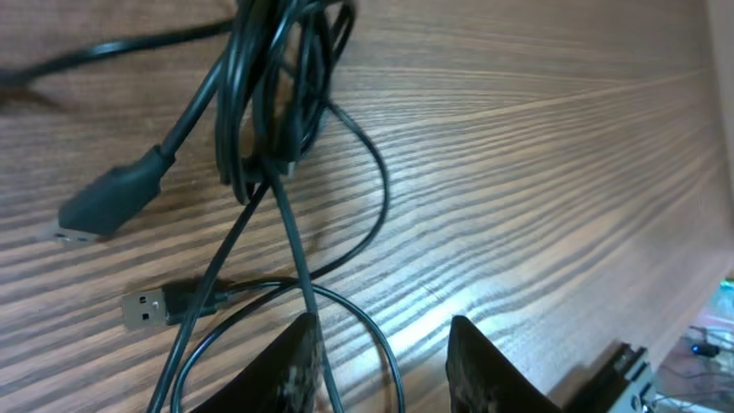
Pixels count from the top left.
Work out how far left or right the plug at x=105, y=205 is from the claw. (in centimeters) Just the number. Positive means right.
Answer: -8.4
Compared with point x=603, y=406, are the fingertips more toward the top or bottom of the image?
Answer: top
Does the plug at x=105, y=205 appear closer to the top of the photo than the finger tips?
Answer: yes
